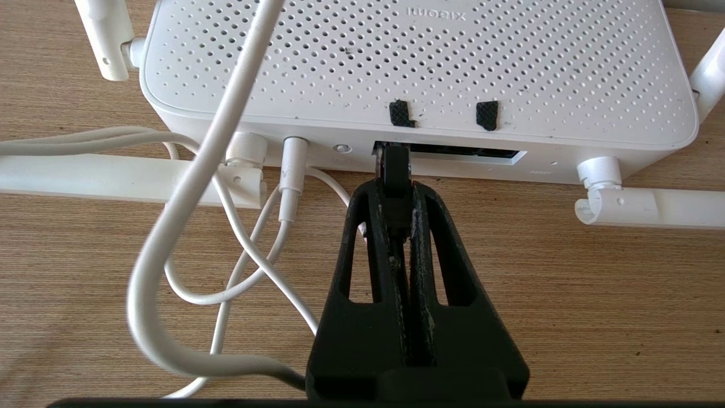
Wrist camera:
the point at (173, 70) camera depth: 128 millimetres.
viewer distance to the point at (351, 133): 132 millimetres.
the point at (162, 107) camera distance: 124 millimetres.
depth reading for the point at (301, 230): 148 millimetres.
